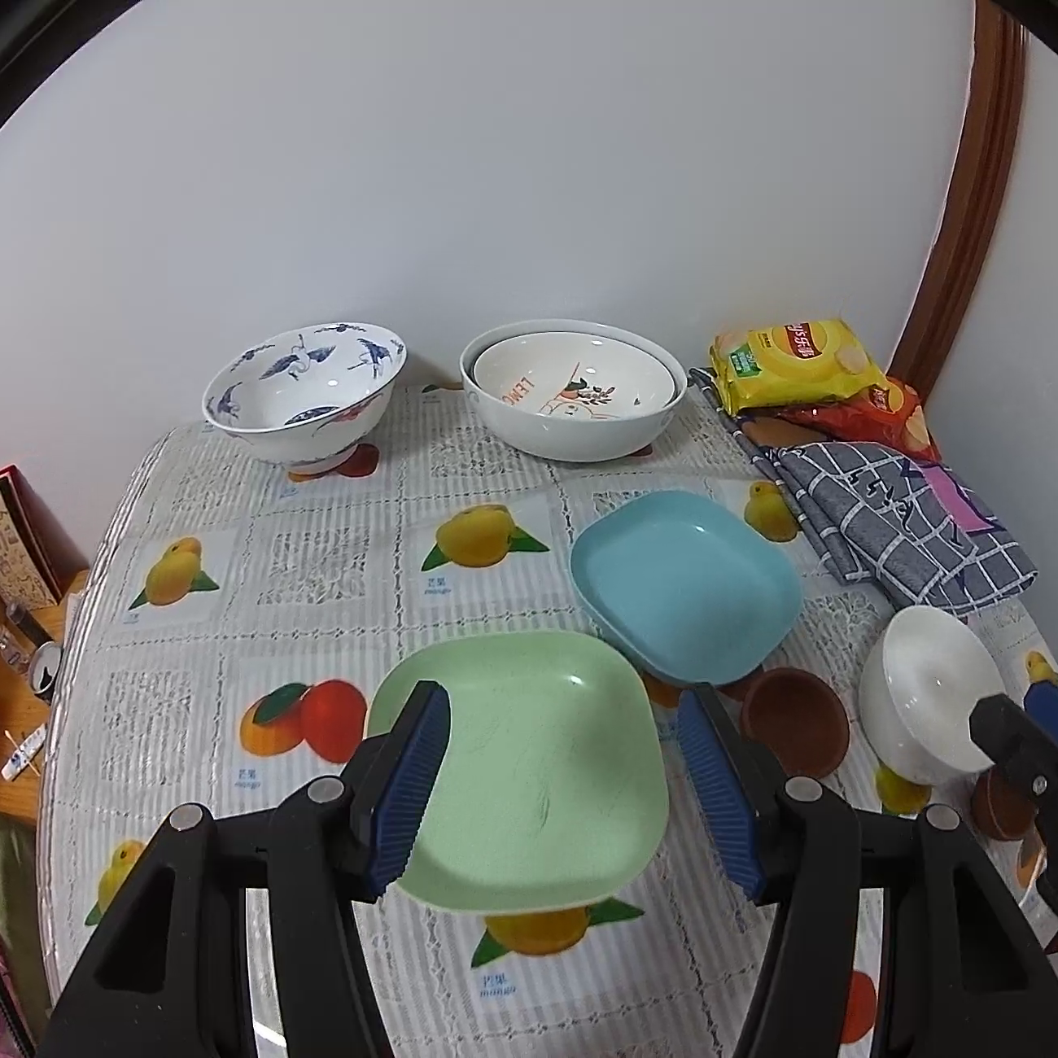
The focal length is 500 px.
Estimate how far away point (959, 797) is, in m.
0.243
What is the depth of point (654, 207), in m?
0.399
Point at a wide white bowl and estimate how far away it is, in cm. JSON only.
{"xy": [297, 398], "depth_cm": 41.3}
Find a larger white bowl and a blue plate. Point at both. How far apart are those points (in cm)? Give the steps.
Larger white bowl: at (569, 439), depth ≈ 36.5 cm
Blue plate: at (673, 574), depth ≈ 34.2 cm
Gap across the image ≈ 12.4 cm
Depth gap = 36.5 - 34.2 = 2.3 cm
Straight-line distance = √(gap across the image² + depth gap²) = √(12.4² + 2.3²) = 12.6 cm
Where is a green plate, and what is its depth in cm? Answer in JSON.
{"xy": [546, 810], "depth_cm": 23.1}
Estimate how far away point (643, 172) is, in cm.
37.0
